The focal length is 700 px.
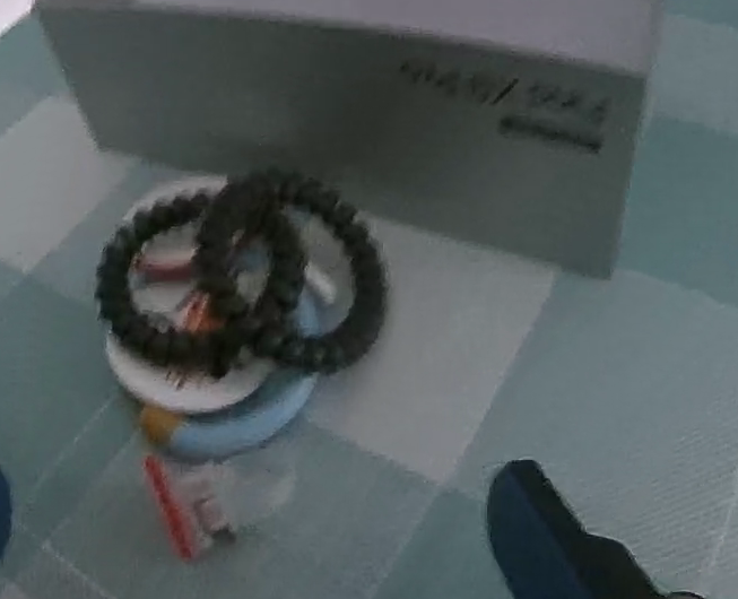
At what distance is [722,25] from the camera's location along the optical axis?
0.25m

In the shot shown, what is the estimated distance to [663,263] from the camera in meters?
0.18

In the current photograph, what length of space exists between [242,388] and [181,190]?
0.234ft

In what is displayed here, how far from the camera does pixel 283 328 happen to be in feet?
0.50

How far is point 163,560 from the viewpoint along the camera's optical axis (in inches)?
5.52

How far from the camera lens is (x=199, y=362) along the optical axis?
154 mm

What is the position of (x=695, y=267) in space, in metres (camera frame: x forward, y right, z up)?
(0.175, 0.089, 0.008)

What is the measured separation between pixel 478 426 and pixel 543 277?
0.05m

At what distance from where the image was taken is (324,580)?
13.6 centimetres

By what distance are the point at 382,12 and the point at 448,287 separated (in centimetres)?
12.7

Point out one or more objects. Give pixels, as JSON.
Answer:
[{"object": "pale blue ring", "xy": [258, 415]}, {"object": "white ring", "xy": [179, 375]}]

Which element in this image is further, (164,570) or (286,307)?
(286,307)

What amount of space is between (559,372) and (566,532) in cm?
7.6

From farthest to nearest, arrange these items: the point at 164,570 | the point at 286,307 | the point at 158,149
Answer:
the point at 158,149 > the point at 286,307 > the point at 164,570

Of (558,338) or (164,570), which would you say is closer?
(164,570)

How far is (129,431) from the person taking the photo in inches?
6.35

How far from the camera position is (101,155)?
23.3 cm

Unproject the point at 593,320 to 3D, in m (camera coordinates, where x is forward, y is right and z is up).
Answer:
(0.169, 0.057, -0.005)
